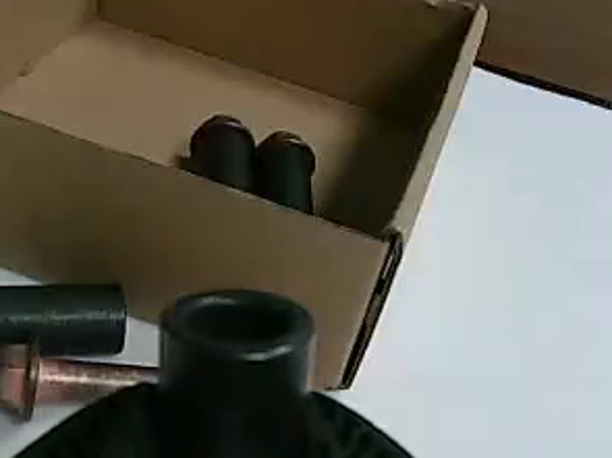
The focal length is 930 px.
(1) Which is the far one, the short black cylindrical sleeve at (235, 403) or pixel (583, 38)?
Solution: Pixel (583, 38)
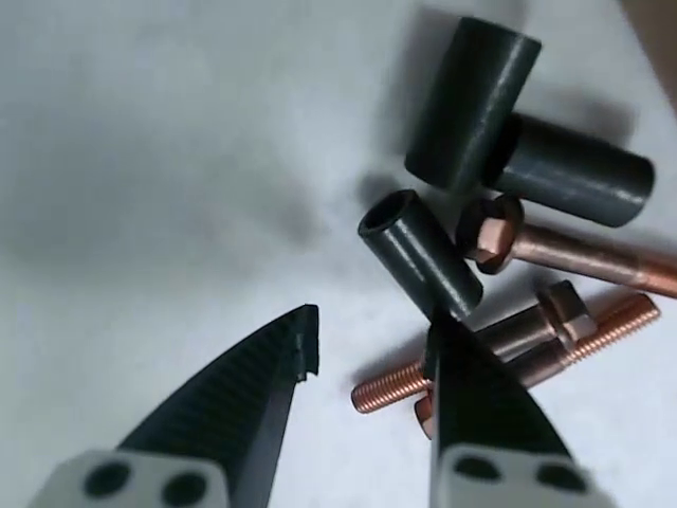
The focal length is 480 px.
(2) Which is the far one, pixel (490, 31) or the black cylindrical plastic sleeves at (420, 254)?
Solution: The black cylindrical plastic sleeves at (420, 254)
